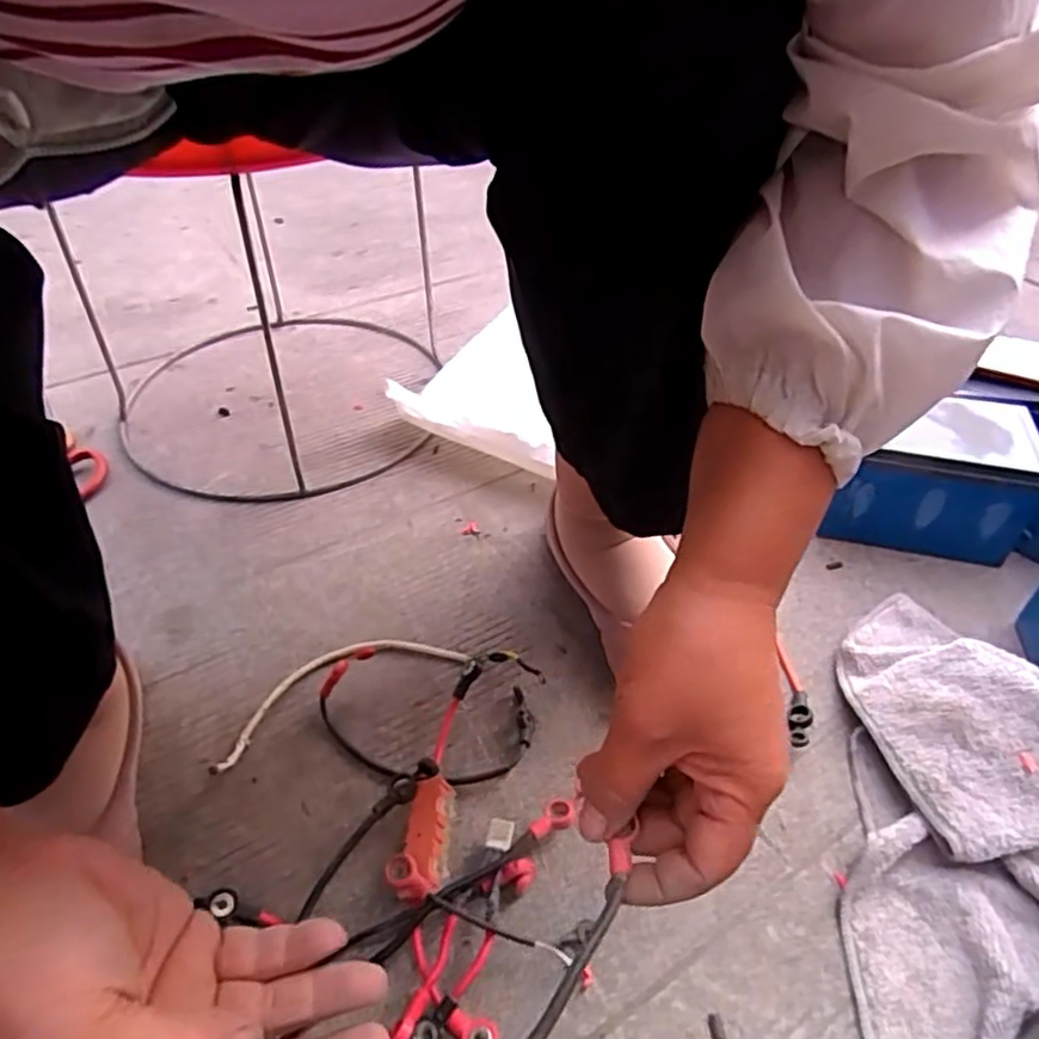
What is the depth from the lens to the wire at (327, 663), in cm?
51.2
